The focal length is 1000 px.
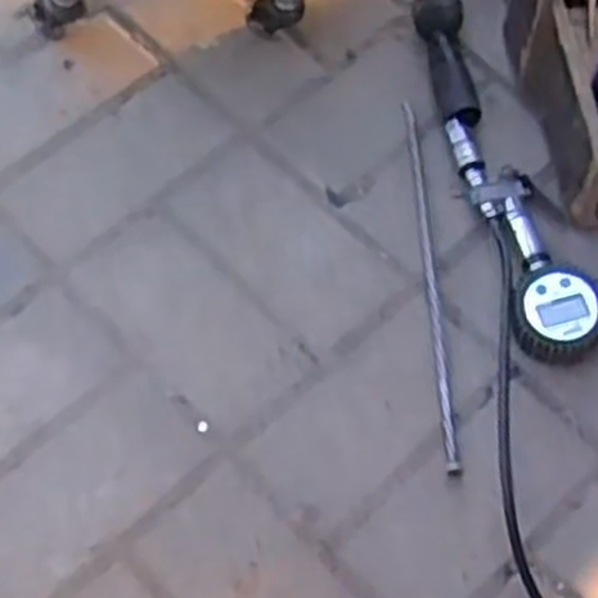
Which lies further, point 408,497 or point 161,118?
point 161,118

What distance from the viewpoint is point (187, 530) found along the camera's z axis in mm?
694

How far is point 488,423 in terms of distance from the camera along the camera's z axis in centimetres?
71.3

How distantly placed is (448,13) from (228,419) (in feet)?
1.293

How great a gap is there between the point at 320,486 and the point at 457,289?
18.7 centimetres

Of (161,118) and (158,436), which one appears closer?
(158,436)

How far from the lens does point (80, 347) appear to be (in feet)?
2.501

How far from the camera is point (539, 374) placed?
735 mm

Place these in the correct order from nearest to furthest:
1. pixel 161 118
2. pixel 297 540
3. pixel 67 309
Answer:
pixel 297 540 → pixel 67 309 → pixel 161 118

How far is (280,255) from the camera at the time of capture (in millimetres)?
791

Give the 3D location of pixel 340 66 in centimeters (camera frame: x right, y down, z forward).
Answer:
(3.6, -20.0, 86.8)

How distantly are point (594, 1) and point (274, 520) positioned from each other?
48.9 cm

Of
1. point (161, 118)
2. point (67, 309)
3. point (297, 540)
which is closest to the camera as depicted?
point (297, 540)

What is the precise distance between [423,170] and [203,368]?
0.244m

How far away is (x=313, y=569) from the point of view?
680 millimetres

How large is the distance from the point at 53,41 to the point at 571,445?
548 millimetres

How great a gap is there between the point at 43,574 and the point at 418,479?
0.263 m

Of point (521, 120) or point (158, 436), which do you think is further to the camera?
point (521, 120)

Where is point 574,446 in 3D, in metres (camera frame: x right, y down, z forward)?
(0.201, 0.108, 0.715)

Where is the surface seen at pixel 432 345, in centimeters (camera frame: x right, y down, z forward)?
(10.2, 3.5, 75.0)

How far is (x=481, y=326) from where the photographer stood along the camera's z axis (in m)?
0.753

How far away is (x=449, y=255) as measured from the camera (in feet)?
2.568

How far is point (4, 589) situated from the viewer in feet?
2.213
